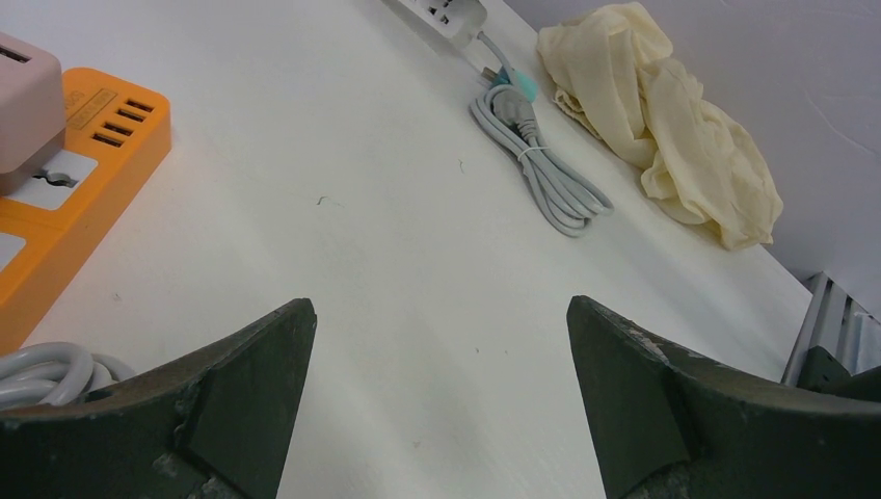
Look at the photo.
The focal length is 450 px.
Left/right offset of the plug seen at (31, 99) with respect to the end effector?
For the fingers to line up with the plug seen at (31, 99), the hand should shift 6.0 in left.
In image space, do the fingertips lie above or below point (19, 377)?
In the image, the fingertips are above point (19, 377).
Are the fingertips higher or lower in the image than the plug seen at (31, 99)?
The fingertips are lower in the image.
